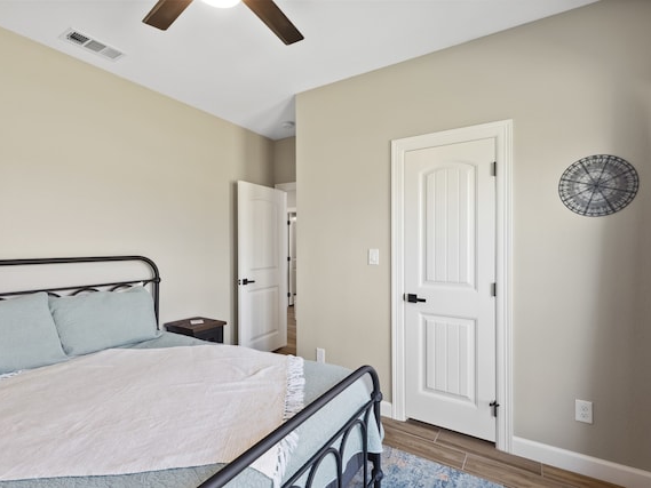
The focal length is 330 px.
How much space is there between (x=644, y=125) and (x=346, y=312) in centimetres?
218

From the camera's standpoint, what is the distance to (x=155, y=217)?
2911 mm

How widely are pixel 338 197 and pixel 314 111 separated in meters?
0.82

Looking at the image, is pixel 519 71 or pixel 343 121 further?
pixel 343 121

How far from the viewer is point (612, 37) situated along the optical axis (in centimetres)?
184

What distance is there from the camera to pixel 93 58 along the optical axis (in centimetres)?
241

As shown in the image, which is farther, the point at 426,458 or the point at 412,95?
the point at 412,95

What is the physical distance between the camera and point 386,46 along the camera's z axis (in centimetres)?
228

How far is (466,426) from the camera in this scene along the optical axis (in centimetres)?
224

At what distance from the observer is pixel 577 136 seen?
75.3 inches

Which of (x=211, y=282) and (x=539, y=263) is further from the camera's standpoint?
(x=211, y=282)

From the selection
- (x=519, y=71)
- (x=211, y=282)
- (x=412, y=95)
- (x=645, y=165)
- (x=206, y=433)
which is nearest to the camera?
(x=206, y=433)

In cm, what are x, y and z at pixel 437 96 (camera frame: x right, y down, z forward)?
(80, -106, 235)

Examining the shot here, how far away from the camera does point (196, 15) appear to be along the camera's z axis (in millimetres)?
1975

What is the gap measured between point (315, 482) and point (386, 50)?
2554mm

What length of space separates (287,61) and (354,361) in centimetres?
242

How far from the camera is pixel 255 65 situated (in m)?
2.52

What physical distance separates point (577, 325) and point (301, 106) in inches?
104

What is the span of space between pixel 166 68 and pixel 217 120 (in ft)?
3.14

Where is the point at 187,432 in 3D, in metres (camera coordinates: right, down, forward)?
(-0.46, 0.63, 1.09)

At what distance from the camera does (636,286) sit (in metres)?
1.77

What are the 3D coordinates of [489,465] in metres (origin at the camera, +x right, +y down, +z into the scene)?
(0.98, 1.34, 1.98)

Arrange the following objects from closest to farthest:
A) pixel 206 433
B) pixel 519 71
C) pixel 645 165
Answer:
pixel 206 433
pixel 645 165
pixel 519 71
